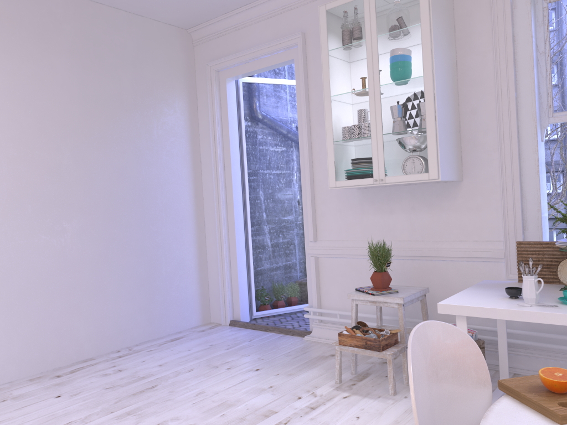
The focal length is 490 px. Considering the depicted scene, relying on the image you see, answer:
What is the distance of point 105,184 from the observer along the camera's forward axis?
411cm

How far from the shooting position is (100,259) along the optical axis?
13.3ft

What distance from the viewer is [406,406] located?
106 inches

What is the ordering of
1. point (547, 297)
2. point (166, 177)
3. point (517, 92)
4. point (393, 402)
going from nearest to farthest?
point (547, 297) < point (393, 402) < point (517, 92) < point (166, 177)

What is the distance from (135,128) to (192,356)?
6.68ft

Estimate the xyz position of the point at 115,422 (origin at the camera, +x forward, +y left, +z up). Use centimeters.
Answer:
(271, 93, -116)

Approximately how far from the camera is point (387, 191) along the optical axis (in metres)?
3.66

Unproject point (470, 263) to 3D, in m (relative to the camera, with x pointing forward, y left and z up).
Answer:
(3.30, -1.26, -0.34)

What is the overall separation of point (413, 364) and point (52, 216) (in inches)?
134

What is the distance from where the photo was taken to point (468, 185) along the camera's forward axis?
3.28 m

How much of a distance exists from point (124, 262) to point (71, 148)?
1042 mm

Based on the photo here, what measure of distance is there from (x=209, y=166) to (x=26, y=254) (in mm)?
1869

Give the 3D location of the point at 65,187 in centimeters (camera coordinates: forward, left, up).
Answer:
(384, 171, 19)

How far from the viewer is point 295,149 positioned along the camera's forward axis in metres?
5.16

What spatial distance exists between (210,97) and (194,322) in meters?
2.20

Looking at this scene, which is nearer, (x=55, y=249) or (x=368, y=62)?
(x=368, y=62)

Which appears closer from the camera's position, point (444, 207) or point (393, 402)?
point (393, 402)

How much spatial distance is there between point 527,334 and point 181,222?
3.08 meters

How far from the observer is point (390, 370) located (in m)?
2.86

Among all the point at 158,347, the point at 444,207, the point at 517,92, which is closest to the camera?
the point at 517,92

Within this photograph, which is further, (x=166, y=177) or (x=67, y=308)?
(x=166, y=177)

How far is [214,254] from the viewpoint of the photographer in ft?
16.0

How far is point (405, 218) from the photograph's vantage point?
3.58 m
